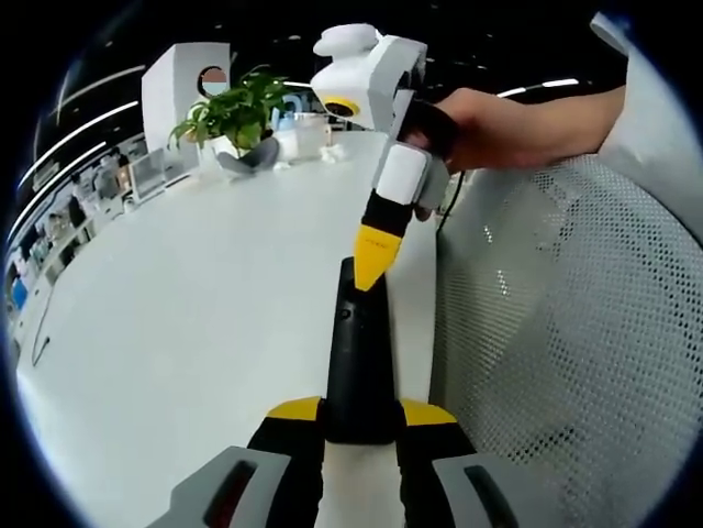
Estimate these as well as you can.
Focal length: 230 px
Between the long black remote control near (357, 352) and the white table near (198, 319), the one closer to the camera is the long black remote control.
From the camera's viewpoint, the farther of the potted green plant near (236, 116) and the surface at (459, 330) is the potted green plant near (236, 116).
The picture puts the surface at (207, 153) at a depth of 52.7cm.
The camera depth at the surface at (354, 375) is 11.4cm.
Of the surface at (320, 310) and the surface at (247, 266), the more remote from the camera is the surface at (247, 266).
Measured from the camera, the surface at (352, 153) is 61.8cm away.
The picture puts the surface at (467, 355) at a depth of 14.7cm.
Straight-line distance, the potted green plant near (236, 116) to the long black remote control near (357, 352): 65.3cm.
